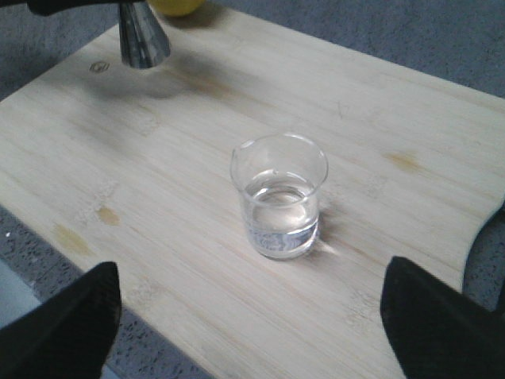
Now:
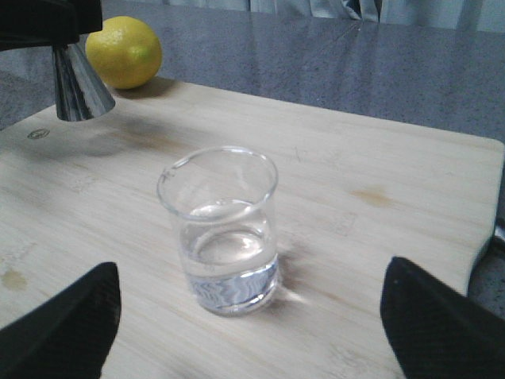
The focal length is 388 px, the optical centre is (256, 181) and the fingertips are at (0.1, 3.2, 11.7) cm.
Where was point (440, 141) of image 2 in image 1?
[477, 105]
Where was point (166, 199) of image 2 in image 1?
[234, 176]
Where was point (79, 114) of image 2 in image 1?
[142, 63]
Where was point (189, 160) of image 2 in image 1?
[253, 142]
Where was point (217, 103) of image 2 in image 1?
[264, 40]
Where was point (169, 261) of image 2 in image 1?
[229, 210]
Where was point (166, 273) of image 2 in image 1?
[227, 220]
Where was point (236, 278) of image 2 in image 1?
[285, 234]
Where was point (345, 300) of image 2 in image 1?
[368, 255]
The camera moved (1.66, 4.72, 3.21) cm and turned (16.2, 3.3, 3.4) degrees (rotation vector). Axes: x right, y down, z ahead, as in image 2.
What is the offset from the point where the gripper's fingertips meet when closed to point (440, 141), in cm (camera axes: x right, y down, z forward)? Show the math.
Same point in image 1: (477, 105)
Lens distortion: small
With the camera's turn undone = (477, 105) rotated by (-16.2, -3.3, -3.4) degrees = (443, 205)
Shift in y = 205 - 141 = 64 px
Pixels from centre = 205 - 181 = 24 px
Depth = (focal length * move down - pixels from centre * move ahead) / shift = (388 * 4.72 - 24 * 3.21) / 64 = (1831.36 - 77.04) / 64 = 1754.32 / 64 = 27.4 cm
Right of the camera = (x - centre x) * depth / focal length = (440 - 256) * 27.4 / 388 = 13.0 cm
Down from the camera = (y - centre y) * depth / focal length = (141 - 181) * 27.4 / 388 = -2.8 cm
From the fingertips = (right, down, depth) - fingertips = (13.0, -2.8, 27.4) - (0.1, 3.2, 11.7) = (12.9, -6.0, 15.7) cm
Would the fingertips close on that exact spot? no
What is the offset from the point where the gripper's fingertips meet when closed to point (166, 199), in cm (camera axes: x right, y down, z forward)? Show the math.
Same point in image 1: (234, 176)
Lens distortion: small
With the camera's turn undone = (234, 176) rotated by (-16.2, -3.3, -3.4) degrees = (213, 291)
Shift in y = 291 - 199 = 92 px
Pixels from centre = 291 - 181 = 110 px
Depth = (focal length * move down - pixels from centre * move ahead) / shift = (388 * 4.72 - 110 * 3.21) / 92 = (1831.36 - 353.1) / 92 = 1478.26 / 92 = 16.1 cm
Right of the camera = (x - centre x) * depth / focal length = (166 - 256) * 16.1 / 388 = -3.7 cm
Down from the camera = (y - centre y) * depth / focal length = (199 - 181) * 16.1 / 388 = 0.7 cm
From the fingertips = (right, down, depth) - fingertips = (-3.7, 0.7, 16.1) - (0.1, 3.2, 11.7) = (-3.8, -2.5, 4.4) cm
Would the fingertips close on that exact spot? no
